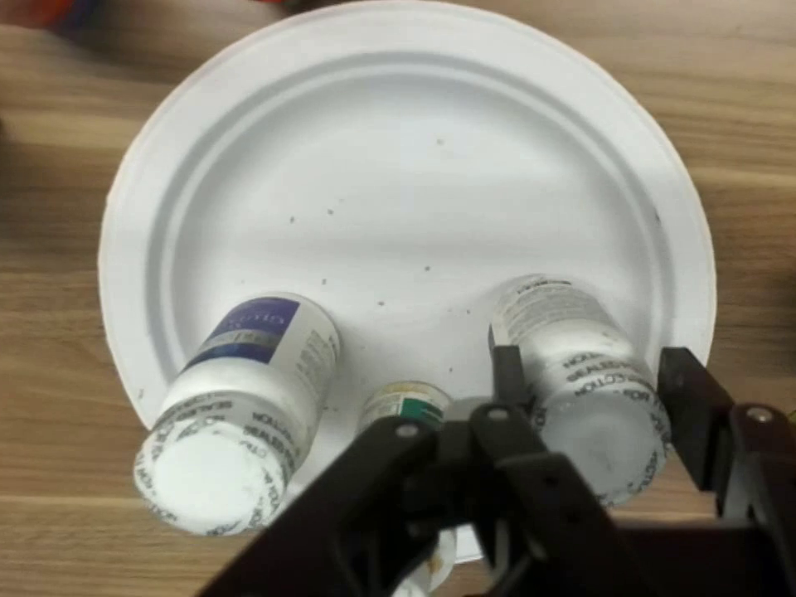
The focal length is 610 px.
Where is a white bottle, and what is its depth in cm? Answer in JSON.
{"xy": [231, 438], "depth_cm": 16.1}
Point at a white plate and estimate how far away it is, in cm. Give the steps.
Position in the image: (397, 158)
Endpoints: (104, 315), (663, 135)
Size in pixels = sqrt((663 - 104)^2 + (315 - 135)^2) = 587 px
True size: about 20.3 cm
Distance from the camera = focal length * true size / size in pixels = 610 * 20.3 / 587 = 21.1 cm
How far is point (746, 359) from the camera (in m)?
0.255
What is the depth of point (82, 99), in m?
0.207
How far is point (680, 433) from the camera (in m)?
0.152
